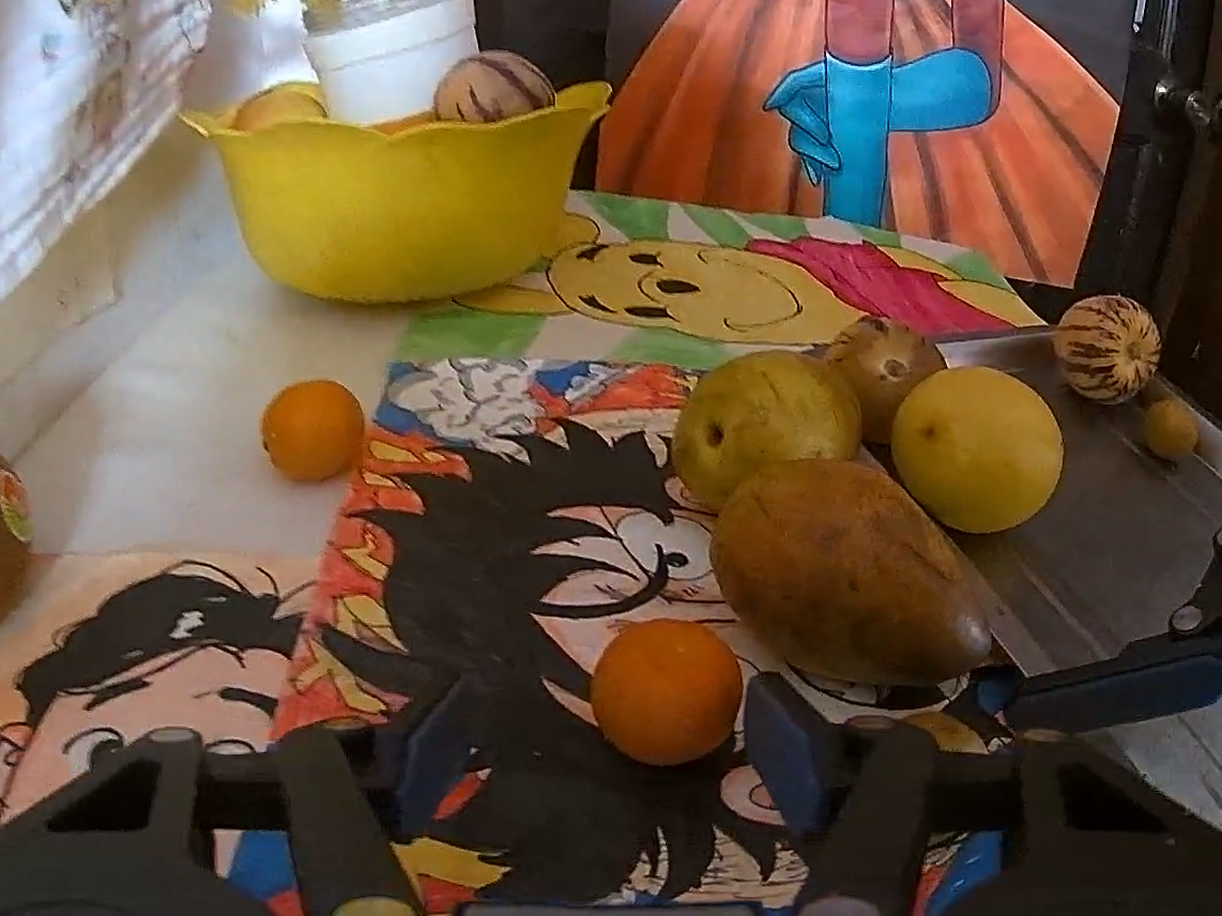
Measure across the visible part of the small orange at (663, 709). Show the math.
True size ≈ 3.2 cm
Edges: (656, 765), (675, 620)
Size in the image = √((675 - 656)² + (765 - 620)²) = 146 px
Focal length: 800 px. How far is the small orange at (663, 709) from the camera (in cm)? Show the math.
Distance from the camera = focal length × true size / size in the image = 800 × 3.2 / 146 = 17.5 cm
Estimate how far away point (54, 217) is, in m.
0.22
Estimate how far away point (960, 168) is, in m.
0.74
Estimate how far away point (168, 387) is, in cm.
29.4
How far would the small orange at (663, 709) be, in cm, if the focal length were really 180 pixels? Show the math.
Distance from the camera = focal length × true size / size in the image = 180 × 3.2 / 146 = 3.9 cm
